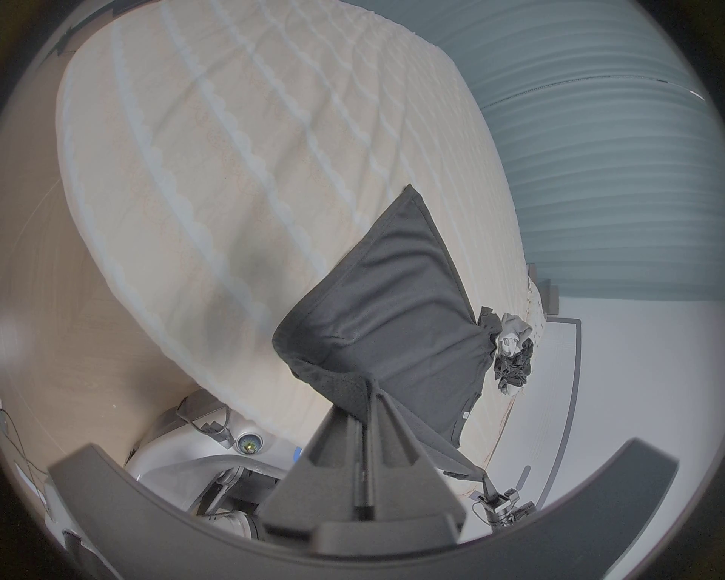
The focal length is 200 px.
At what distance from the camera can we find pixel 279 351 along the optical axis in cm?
16.5

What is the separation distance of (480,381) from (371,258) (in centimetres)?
54.9

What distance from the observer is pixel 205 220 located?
129 mm

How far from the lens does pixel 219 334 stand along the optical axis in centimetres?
14.0

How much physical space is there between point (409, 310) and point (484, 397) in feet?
2.060

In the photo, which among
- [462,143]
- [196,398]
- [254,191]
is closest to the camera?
[254,191]

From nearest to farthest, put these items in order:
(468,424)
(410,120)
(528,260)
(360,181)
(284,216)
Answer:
(284,216) → (360,181) → (410,120) → (468,424) → (528,260)

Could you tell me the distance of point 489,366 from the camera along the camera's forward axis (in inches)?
20.59

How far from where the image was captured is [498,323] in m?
0.543

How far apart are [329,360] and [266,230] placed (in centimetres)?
14.4

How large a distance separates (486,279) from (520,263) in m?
0.756

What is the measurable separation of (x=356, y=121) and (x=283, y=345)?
29.4cm

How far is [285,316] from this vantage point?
0.579ft

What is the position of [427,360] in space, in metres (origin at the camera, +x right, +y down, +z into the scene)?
(0.113, 0.121, 0.317)

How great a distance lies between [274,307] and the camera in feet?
0.557

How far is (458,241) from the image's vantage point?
0.394 metres

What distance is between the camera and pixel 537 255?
1.332 metres

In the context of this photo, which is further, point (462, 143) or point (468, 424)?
point (468, 424)

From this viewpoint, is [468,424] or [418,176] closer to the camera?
[418,176]

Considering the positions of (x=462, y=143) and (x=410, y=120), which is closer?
(x=410, y=120)

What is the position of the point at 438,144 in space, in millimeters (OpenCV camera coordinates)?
(173, -324, 359)

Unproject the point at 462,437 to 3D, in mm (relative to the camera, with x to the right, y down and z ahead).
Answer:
(334, 488, 507)

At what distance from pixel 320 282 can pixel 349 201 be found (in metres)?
0.102
